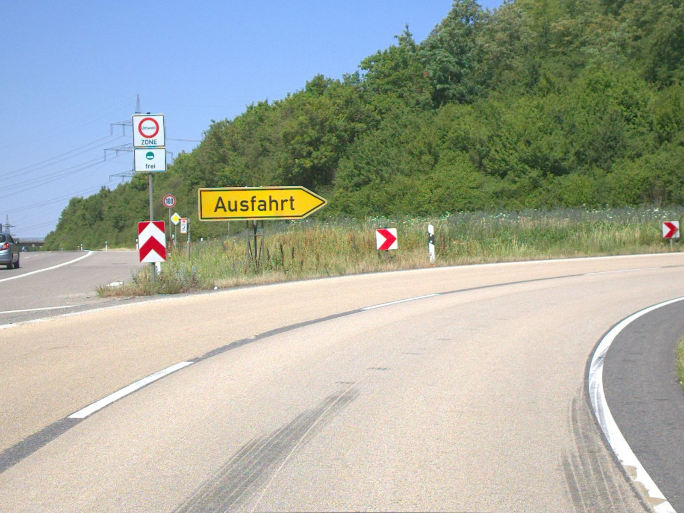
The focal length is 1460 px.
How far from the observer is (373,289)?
25.7 metres

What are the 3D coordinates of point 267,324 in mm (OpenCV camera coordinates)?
(-948, 857, 18639)

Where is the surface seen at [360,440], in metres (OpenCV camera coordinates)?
(0.12, 1.22, 9.73)

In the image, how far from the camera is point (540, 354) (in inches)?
614

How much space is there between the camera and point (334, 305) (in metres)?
21.9

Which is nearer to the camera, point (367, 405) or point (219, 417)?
point (219, 417)

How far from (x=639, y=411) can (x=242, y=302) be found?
39.1ft

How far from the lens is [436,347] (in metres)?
16.1

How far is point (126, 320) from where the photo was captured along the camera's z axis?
768 inches

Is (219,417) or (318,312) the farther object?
(318,312)

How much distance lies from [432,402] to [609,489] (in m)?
3.59

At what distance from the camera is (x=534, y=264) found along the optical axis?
112ft

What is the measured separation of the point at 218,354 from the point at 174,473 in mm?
6508

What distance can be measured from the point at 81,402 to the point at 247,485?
11.7 ft

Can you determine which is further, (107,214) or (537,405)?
(107,214)

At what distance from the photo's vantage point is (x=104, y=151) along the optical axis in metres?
27.0

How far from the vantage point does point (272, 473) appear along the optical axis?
335 inches

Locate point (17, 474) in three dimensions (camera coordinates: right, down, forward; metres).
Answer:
(-1.87, 1.25, 8.48)

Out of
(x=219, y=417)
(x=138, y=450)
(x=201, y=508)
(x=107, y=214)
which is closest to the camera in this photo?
(x=201, y=508)

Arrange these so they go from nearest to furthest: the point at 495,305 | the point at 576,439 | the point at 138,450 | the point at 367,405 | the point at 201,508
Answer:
1. the point at 201,508
2. the point at 138,450
3. the point at 576,439
4. the point at 367,405
5. the point at 495,305

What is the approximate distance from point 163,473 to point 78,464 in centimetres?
55

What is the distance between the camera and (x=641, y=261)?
36.1m

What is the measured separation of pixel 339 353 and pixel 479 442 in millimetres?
5514
